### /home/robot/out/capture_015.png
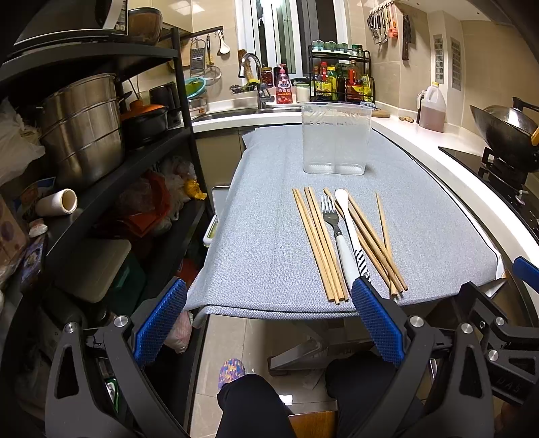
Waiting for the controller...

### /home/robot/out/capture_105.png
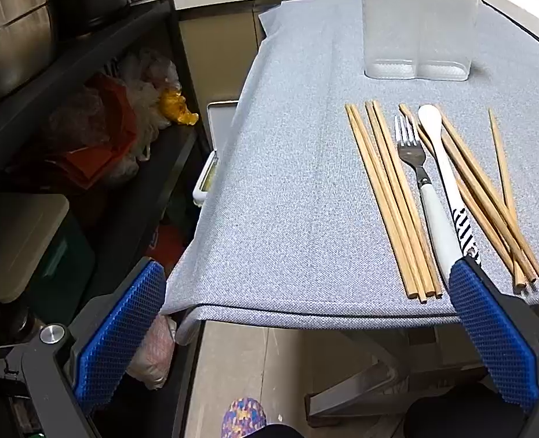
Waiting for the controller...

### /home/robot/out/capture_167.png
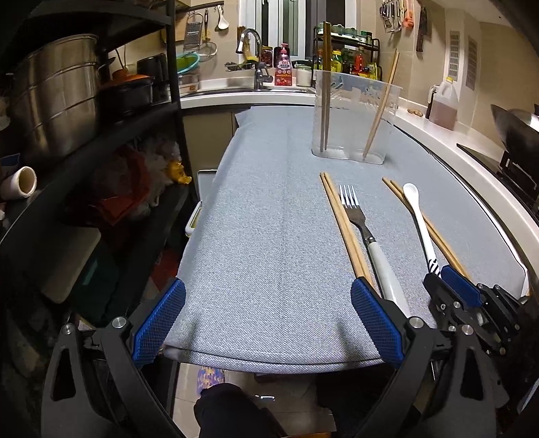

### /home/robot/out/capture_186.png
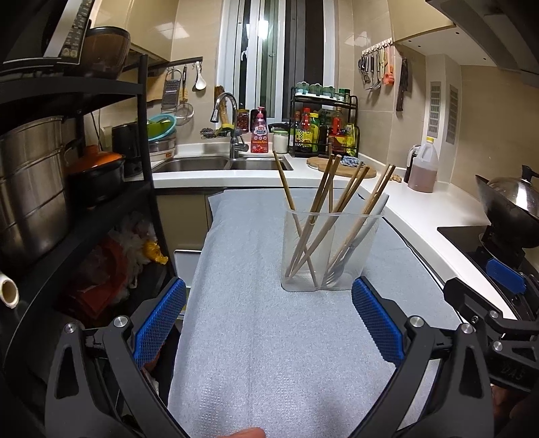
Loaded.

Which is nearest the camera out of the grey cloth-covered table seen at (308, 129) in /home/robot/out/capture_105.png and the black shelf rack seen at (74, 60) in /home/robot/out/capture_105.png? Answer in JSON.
{"answer": "grey cloth-covered table"}
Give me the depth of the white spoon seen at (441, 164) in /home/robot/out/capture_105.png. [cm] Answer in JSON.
{"answer_cm": 27.3}
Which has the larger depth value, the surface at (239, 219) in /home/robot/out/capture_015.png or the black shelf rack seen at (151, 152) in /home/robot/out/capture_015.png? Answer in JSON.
{"answer": "black shelf rack seen at (151, 152) in /home/robot/out/capture_015.png"}
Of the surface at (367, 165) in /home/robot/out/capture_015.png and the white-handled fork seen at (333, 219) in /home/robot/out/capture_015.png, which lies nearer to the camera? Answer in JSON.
{"answer": "white-handled fork seen at (333, 219) in /home/robot/out/capture_015.png"}
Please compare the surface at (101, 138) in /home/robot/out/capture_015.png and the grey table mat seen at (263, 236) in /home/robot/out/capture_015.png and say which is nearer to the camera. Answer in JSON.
{"answer": "grey table mat seen at (263, 236) in /home/robot/out/capture_015.png"}
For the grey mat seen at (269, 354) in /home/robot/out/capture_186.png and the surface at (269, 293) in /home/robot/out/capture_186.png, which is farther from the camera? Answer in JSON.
{"answer": "surface at (269, 293) in /home/robot/out/capture_186.png"}
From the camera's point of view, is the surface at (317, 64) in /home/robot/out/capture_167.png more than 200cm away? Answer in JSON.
{"answer": false}
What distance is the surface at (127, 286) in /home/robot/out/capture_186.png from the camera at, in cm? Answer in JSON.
{"answer_cm": 61.8}
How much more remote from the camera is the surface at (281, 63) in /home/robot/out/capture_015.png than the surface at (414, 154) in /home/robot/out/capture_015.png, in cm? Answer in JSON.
{"answer_cm": 69.8}
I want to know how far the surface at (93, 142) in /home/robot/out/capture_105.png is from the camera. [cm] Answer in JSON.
{"answer_cm": 70.4}
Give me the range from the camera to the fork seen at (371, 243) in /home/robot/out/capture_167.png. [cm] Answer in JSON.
{"answer_cm": 18.3}
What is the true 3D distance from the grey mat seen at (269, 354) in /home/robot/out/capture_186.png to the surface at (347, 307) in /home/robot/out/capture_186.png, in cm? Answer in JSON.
{"answer_cm": 15.1}
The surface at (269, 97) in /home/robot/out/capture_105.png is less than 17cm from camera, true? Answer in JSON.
{"answer": false}
